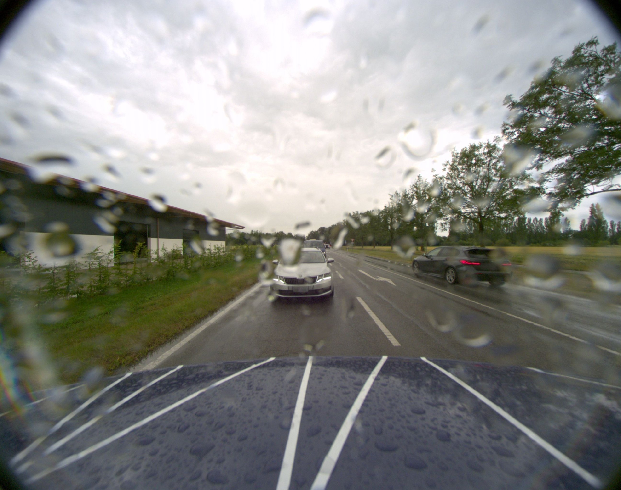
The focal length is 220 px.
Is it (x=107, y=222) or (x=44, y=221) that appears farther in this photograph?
(x=107, y=222)

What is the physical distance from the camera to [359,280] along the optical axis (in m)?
9.61

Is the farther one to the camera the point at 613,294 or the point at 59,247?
the point at 59,247

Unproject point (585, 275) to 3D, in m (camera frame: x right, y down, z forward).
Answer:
(14.95, 1.52, 11.90)

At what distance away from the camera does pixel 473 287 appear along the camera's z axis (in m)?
6.83

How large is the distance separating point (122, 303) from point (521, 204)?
81.1ft

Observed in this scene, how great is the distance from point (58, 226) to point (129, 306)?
73.3 ft

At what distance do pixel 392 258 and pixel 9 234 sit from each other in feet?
182

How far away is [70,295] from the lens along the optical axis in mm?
6828

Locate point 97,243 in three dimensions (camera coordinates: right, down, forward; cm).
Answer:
(-2364, -40, 2408)

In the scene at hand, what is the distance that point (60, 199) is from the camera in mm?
20513

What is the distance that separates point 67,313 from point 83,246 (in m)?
23.4

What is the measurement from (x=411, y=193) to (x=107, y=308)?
38.4 metres

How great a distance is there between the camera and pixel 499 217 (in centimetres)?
2170

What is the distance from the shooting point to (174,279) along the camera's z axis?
11495 mm

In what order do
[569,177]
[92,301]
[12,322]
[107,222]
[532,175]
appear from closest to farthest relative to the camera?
[12,322]
[92,301]
[569,177]
[532,175]
[107,222]

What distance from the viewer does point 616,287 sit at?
8.28 m

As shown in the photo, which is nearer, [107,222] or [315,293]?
[315,293]

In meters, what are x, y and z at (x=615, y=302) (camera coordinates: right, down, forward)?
(8.90, 1.61, 6.39)

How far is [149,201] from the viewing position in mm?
24877

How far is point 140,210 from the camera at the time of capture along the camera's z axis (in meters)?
30.1

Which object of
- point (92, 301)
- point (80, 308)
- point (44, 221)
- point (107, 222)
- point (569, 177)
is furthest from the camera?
point (107, 222)

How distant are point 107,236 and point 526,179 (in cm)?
4537
